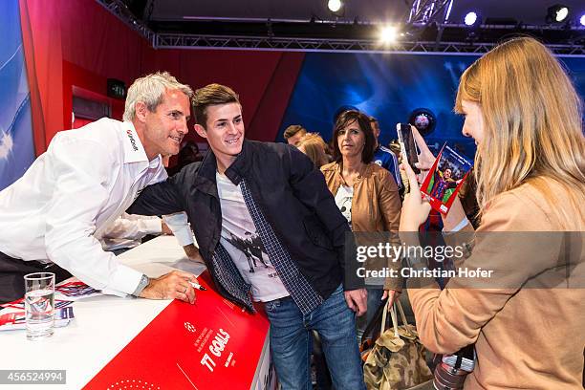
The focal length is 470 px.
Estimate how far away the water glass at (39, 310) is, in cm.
120.9
